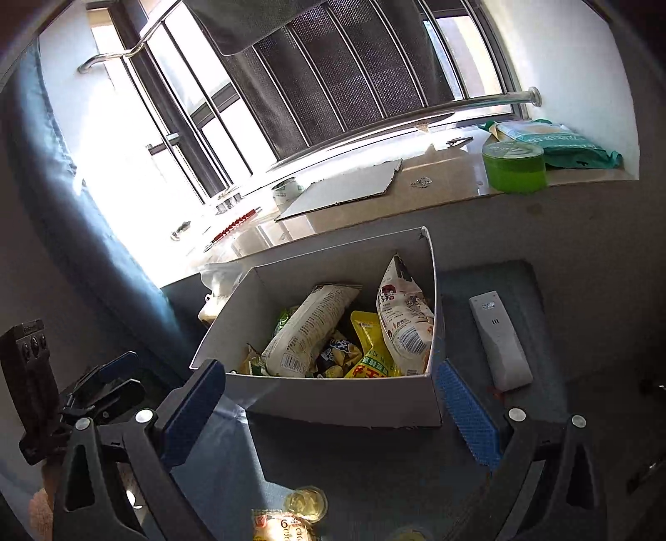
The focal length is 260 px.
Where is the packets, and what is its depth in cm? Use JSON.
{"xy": [308, 329], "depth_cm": 29.8}
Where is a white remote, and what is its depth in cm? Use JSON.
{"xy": [500, 339], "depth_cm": 23.6}
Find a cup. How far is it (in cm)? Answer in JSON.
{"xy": [306, 502], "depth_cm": 19.2}
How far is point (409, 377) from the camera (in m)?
0.160
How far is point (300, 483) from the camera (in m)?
0.231
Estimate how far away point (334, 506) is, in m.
0.197
